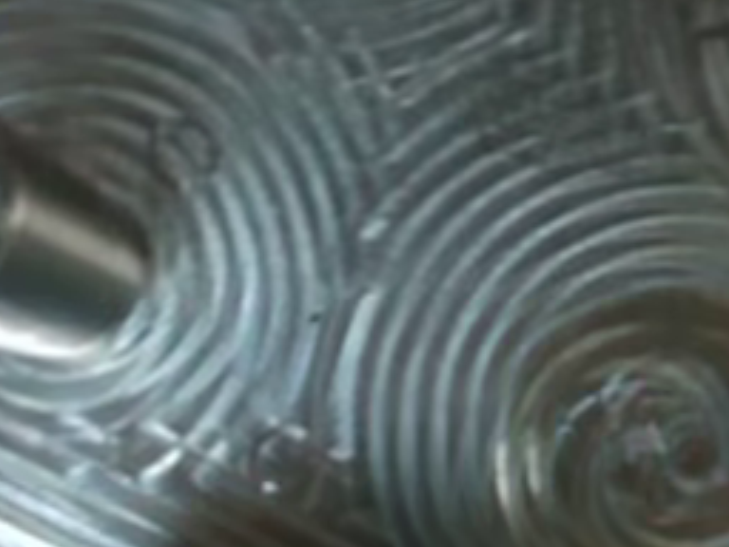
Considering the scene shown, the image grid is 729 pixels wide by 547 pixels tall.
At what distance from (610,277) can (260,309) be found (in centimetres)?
3.3

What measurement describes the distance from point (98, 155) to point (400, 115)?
2.8cm

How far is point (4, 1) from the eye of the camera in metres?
0.165

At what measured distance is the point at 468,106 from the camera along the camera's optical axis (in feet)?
0.532

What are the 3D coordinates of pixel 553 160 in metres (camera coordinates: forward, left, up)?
(0.161, -0.017, 0.010)

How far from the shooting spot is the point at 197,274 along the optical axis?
16.2 centimetres

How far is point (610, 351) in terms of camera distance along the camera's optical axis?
0.524 ft

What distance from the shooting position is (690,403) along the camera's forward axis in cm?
15.9

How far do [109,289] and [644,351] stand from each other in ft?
0.160

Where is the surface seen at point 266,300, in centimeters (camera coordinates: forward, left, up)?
(16.2, 0.9, -0.3)

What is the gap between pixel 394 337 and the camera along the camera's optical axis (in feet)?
0.528

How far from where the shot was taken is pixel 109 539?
160 mm

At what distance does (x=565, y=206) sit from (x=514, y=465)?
0.024 metres

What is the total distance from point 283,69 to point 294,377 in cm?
2.8

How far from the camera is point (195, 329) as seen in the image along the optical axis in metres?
0.162

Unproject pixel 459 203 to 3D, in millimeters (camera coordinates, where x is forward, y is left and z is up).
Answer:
(162, -9, 6)

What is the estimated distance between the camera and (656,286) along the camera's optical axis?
0.525ft

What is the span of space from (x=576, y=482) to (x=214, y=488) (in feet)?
0.110
